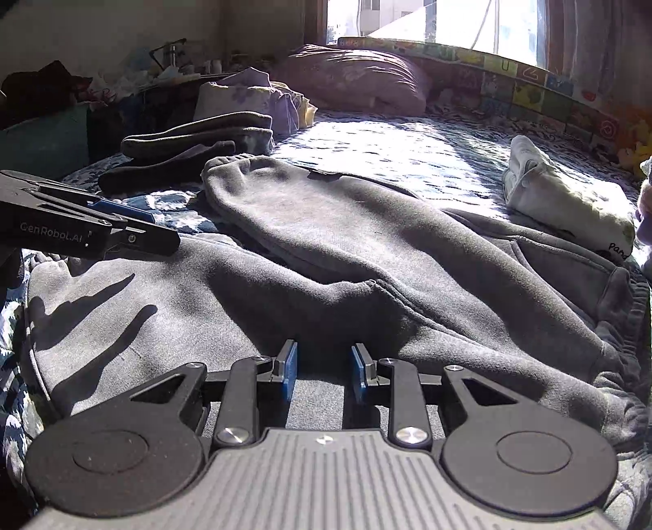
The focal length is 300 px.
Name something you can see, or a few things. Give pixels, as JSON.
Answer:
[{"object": "grey sweatpants", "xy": [367, 253]}]

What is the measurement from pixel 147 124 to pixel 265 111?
93.4 centimetres

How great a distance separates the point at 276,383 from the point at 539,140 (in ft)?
5.274

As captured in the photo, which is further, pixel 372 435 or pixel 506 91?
pixel 506 91

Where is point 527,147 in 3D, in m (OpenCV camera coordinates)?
(0.300, -0.188, 0.342)

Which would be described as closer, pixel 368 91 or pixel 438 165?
pixel 438 165

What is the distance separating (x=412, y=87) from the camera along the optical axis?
1.058 meters

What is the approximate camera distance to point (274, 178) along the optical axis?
1.151 feet

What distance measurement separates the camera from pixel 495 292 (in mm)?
172

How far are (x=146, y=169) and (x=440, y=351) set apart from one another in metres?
0.431

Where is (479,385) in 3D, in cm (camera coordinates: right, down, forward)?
(4.5, 3.2, 7.5)

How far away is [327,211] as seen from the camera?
0.290m

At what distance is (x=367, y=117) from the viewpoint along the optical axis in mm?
985

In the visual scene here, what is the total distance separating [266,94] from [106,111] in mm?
929

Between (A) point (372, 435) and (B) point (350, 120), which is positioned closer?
(A) point (372, 435)

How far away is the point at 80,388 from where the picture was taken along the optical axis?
0.125 metres

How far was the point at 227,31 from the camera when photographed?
5.435 ft

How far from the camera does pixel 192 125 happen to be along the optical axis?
0.412 metres
